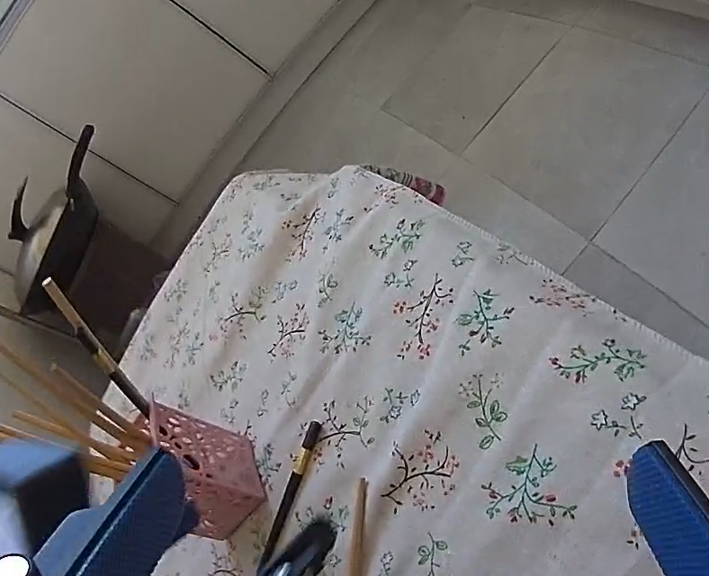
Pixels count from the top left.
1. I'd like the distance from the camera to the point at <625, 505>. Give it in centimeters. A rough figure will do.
23 cm
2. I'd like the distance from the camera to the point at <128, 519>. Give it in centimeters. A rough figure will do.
9 cm
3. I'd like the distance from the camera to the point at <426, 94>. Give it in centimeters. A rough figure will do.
98 cm
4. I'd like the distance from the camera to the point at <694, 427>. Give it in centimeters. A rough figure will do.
22 cm
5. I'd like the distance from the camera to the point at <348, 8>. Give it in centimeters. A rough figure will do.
130 cm
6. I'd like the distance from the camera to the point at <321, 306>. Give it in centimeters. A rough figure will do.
46 cm
